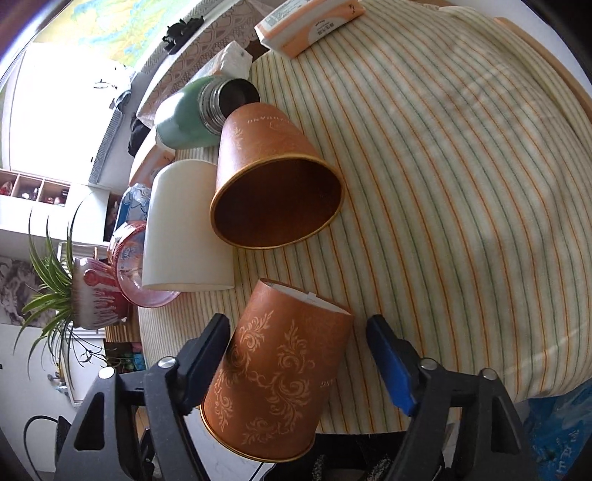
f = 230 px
The point at x=306, y=246 is at a depth of 0.149 m.
The point at x=490, y=259 lies at a distance from the point at x=424, y=345 of about 0.058 m.
Between the point at x=248, y=241 and the point at x=424, y=345, the one lying at greater depth is the point at x=248, y=241.
The camera sees the point at x=170, y=118 at a depth of 0.164 m.
For the point at x=202, y=221 versus the point at x=237, y=376, the deeper object is the point at x=202, y=221.
The point at x=490, y=259 sits 0.084 m from the camera.
